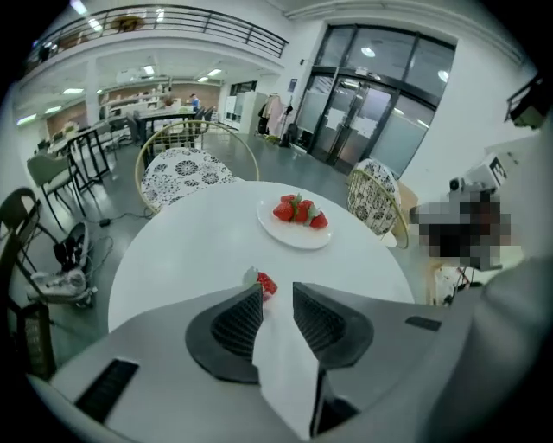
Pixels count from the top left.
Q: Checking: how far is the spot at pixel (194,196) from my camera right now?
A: Close to 22.4 centimetres.
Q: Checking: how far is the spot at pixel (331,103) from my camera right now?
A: Close to 267.7 centimetres.
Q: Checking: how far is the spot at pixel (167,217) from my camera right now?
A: Close to 17.4 centimetres.
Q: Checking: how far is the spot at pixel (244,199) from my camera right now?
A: Close to 25.4 centimetres.
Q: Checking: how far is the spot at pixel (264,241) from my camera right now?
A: Close to 19.3 centimetres.
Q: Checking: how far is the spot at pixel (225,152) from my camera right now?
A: Close to 250.9 centimetres.
